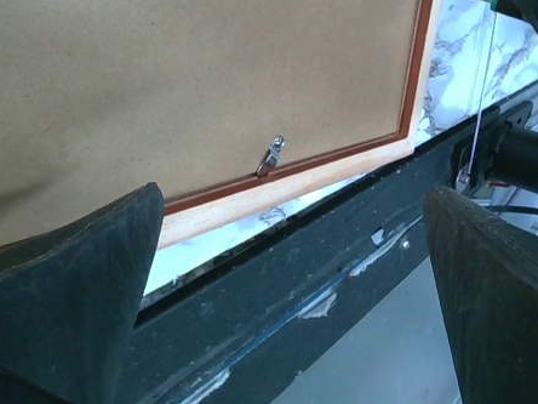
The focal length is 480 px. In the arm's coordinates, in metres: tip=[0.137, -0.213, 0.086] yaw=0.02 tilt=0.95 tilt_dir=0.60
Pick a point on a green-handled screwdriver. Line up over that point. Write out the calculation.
Green-handled screwdriver: pixel (502, 5)
Spot straight below the gripper: (173, 144)
Gap right in the image ≈ 0.189 m
Gap up in the image ≈ 0.037 m
Image right, in the arm's axes = (cos(yaw), sin(yaw)) = (cos(0.02), sin(0.02)) = (1.000, 0.020)
Image up, in the arm's axes = (-sin(yaw), cos(yaw)) = (-0.020, 1.000)
Move = gap right × image right + gap up × image up = 0.189 × (1.000, 0.020) + 0.037 × (-0.020, 1.000) = (0.188, 0.041) m
Target = tip + move = (0.137, -0.213) + (0.188, 0.041) = (0.325, -0.172) m
Distance to move = √(0.188² + 0.041²) = 0.192 m
Lined up before the move (within 0.02 m)? 0.192 ≥ 0.02, so no
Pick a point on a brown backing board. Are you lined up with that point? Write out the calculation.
Brown backing board: pixel (85, 6)
Spot straight below the gripper: (173, 144)
Gap right in the image ≈ -0.025 m
Gap up in the image ≈ 0.056 m
Image right, in the arm's axes = (cos(yaw), sin(yaw)) = (cos(0.02), sin(0.02)) = (1.000, 0.020)
Image up, in the arm's axes = (-sin(yaw), cos(yaw)) = (-0.020, 1.000)
Move = gap right × image right + gap up × image up = -0.025 × (1.000, 0.020) + 0.056 × (-0.020, 1.000) = (-0.026, 0.056) m
Target = tip + move = (0.137, -0.213) + (-0.026, 0.056) = (0.111, -0.157) m
Distance to move = √((-0.026)² + 0.056²) = 0.062 m
Lined up (within 0.02 m)? 0.062 ≥ 0.02, so no
